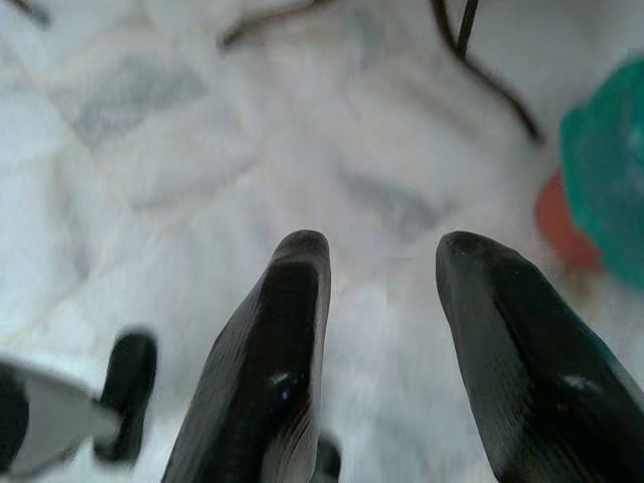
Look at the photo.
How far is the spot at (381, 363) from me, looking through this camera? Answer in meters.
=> Roughly 0.636 meters from the viewpoint.
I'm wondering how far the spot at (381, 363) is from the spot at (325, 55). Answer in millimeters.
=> Approximately 618 millimeters.
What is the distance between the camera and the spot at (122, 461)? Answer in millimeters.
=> Maybe 577 millimeters.
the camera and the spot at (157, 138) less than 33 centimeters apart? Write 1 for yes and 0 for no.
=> 0
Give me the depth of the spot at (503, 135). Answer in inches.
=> The depth is 32.5 inches.
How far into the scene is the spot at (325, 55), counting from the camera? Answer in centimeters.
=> The spot at (325, 55) sits about 84.3 centimeters away.
